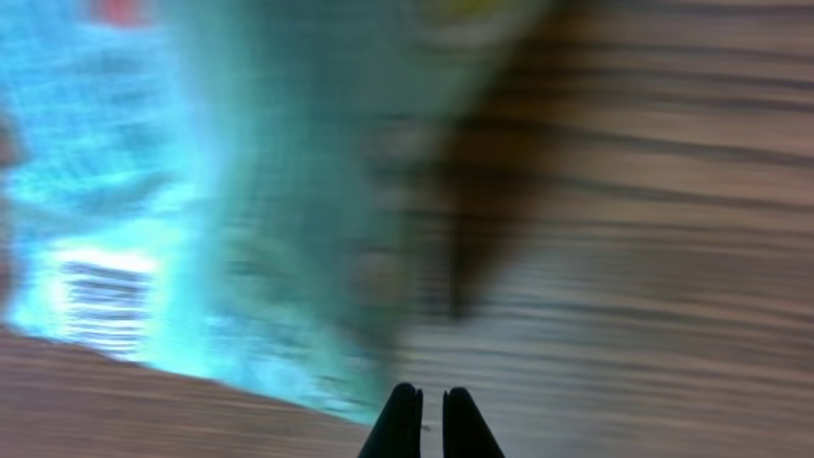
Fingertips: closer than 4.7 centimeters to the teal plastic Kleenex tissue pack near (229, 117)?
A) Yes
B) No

B)

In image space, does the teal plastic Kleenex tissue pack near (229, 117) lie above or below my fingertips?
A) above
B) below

A)

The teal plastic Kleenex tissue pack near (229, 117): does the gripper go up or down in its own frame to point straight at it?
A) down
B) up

B)

